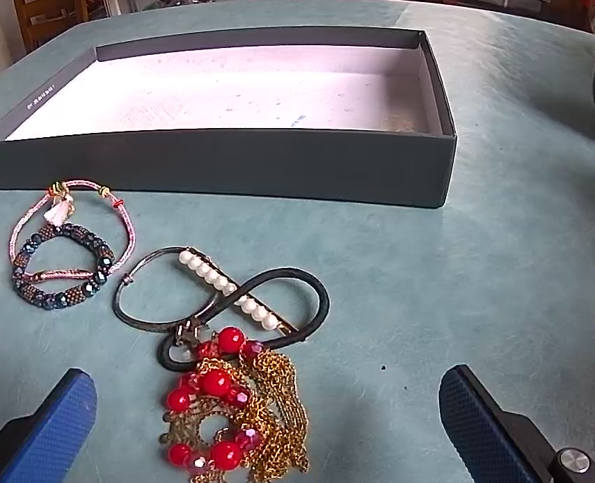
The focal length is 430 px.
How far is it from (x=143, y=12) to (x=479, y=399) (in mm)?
729

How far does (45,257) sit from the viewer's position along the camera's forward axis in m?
0.201

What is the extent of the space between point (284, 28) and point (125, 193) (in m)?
0.187

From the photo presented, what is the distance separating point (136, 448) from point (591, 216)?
9.72 inches

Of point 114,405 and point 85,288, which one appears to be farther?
point 85,288

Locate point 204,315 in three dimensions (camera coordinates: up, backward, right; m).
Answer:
(-0.029, -0.166, -0.037)

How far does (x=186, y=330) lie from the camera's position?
160 mm

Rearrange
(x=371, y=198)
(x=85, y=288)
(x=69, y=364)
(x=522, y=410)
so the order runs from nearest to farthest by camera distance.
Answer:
(x=522, y=410), (x=69, y=364), (x=85, y=288), (x=371, y=198)

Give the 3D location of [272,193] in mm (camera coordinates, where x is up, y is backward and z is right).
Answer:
(25, -219, -13)

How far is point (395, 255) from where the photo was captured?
0.188 m

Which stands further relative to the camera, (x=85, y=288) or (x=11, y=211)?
(x=11, y=211)

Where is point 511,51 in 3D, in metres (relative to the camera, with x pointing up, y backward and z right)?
(0.200, -0.380, 0.228)

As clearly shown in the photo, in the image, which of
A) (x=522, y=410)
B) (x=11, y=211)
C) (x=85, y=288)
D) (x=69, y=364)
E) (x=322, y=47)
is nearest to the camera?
(x=522, y=410)

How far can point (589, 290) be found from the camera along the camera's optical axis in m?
0.164

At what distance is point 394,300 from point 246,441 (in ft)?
0.270

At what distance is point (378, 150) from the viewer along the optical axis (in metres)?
0.189

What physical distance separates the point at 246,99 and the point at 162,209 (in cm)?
12.3

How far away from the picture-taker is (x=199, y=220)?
0.212m

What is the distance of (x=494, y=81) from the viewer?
0.323m

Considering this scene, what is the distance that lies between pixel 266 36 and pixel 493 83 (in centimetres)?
19.3

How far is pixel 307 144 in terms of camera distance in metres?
0.193

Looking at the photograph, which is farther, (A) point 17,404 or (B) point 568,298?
(B) point 568,298

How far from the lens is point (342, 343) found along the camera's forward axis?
0.157 metres
